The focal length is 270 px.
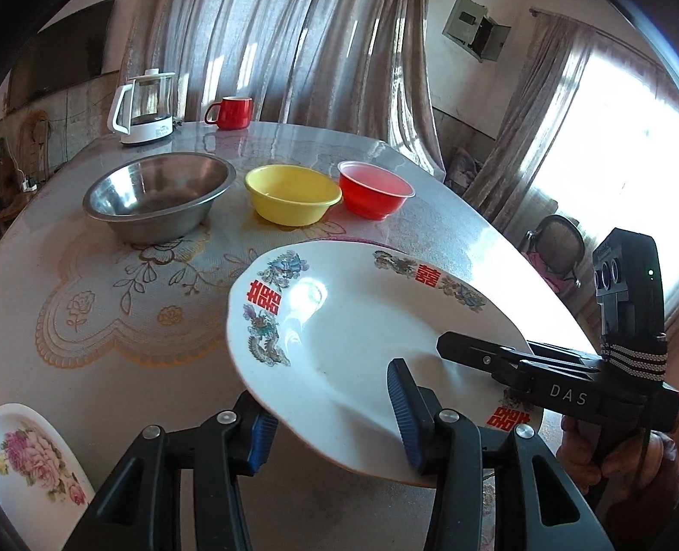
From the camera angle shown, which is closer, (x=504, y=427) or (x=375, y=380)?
(x=504, y=427)

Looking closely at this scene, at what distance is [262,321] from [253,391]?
0.170ft

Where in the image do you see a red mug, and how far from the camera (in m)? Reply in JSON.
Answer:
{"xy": [229, 111], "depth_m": 0.531}

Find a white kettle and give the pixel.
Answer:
(144, 107)

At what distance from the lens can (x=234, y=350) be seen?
9.6cm

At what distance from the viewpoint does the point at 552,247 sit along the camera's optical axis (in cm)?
155.3

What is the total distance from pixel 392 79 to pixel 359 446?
6.431 ft

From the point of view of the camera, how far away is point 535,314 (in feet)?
1.09

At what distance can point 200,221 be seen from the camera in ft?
0.81

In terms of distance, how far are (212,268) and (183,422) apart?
13.8 cm

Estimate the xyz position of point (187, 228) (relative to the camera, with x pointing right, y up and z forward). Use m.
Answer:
(-0.150, 0.049, 0.229)

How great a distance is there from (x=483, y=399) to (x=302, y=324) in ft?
0.41

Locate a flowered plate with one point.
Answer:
(34, 468)

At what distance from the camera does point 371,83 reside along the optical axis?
1.43m

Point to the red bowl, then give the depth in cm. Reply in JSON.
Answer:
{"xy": [373, 189], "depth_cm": 31.7}

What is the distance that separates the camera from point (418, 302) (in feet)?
0.68

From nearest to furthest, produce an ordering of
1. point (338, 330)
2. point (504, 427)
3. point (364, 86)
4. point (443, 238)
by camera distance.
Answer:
point (504, 427)
point (338, 330)
point (443, 238)
point (364, 86)

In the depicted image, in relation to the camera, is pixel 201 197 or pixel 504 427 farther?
pixel 201 197

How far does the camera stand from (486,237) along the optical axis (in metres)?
0.48

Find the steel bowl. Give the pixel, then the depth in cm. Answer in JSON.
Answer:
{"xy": [159, 194], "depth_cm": 25.2}

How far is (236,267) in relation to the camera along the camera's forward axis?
23.0 cm

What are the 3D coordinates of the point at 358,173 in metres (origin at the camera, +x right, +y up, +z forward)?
(0.029, 0.160, 0.391)

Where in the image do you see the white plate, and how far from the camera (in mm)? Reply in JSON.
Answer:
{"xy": [361, 322], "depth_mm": 178}
